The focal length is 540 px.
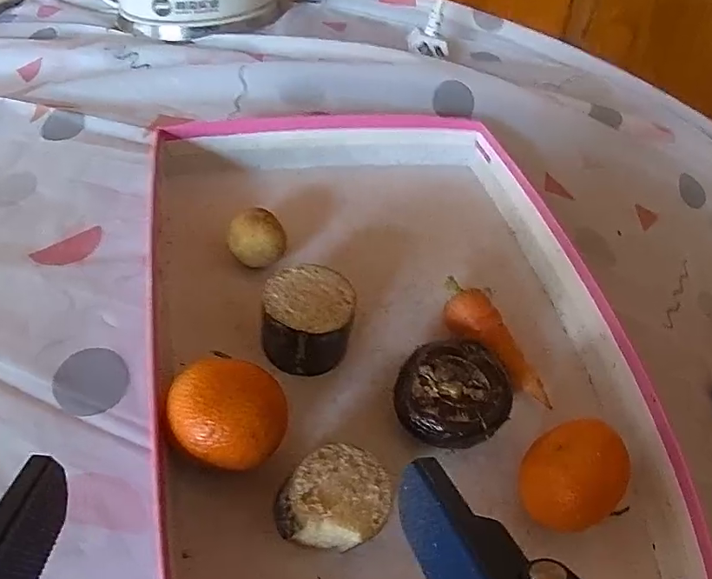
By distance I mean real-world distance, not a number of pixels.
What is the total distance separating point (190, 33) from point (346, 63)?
153 millimetres

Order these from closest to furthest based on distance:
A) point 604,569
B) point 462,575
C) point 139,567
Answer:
point 462,575, point 139,567, point 604,569

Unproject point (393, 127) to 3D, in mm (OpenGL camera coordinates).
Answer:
(24, 90, -292)

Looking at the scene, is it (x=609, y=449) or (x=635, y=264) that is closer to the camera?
(x=609, y=449)

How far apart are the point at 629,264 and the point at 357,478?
0.24 meters

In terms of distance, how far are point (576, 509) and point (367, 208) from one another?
177 mm

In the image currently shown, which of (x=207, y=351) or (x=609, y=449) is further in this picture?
(x=207, y=351)

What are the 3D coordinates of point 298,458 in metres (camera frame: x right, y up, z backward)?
(-0.019, -0.059, -0.181)

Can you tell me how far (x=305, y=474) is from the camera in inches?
5.97

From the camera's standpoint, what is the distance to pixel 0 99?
29.6 cm

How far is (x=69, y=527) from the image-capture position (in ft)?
0.48

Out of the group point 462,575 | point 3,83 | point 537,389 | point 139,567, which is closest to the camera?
point 462,575

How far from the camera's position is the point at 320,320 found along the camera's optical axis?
0.617 ft

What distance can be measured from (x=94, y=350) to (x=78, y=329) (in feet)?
0.04

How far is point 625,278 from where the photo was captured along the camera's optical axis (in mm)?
293

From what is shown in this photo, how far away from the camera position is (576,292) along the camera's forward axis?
0.776 ft

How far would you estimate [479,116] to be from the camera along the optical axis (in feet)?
1.19

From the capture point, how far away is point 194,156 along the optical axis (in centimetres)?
26.6

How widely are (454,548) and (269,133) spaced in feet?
0.77

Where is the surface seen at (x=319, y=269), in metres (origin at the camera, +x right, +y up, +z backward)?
(-0.014, 0.008, -0.206)

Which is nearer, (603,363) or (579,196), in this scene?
(603,363)

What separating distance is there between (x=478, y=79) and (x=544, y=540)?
0.991ft

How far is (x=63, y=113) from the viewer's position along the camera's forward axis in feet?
0.97
